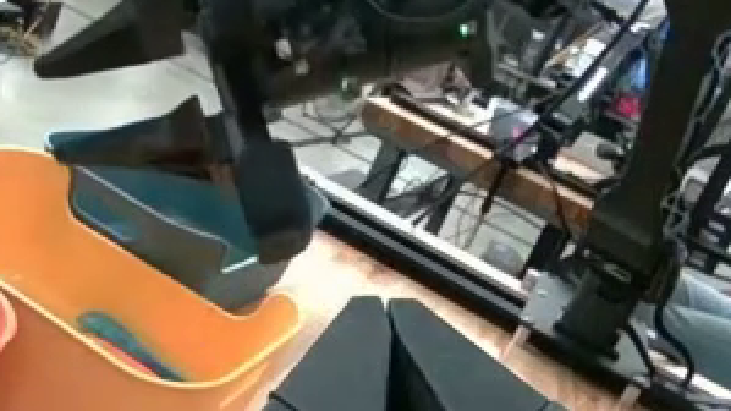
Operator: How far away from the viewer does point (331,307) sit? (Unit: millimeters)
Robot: Estimated at 640 mm.
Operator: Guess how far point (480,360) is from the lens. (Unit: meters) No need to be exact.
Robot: It's about 0.09 m away.
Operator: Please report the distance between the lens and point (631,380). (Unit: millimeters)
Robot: I'd estimate 728 mm.
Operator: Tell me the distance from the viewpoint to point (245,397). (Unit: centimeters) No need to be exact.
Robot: 36 cm or so.
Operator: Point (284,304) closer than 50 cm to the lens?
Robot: yes
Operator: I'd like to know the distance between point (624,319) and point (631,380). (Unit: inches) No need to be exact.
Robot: I get 2 in.
